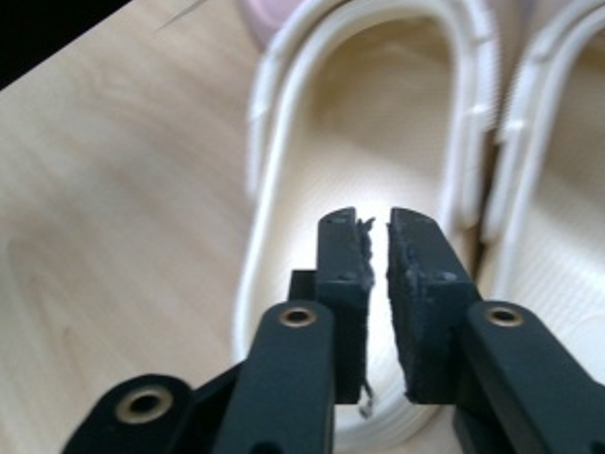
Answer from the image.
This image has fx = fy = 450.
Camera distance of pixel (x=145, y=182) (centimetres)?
The range from the camera to pixel (x=145, y=182) is 29.4cm.
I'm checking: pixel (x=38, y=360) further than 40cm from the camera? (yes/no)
no
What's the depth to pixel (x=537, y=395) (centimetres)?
Looking through the camera, pixel (x=537, y=395) is about 5.4cm away.
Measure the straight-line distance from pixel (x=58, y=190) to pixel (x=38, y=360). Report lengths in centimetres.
The estimated distance from pixel (x=38, y=360) to pixel (x=58, y=190) is 11.9cm.
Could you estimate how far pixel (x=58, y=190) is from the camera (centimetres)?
The distance between the lens and pixel (x=58, y=190) is 31.3cm.
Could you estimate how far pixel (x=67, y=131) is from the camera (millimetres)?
From the viewpoint of this photo, pixel (x=67, y=131) is 347mm away.
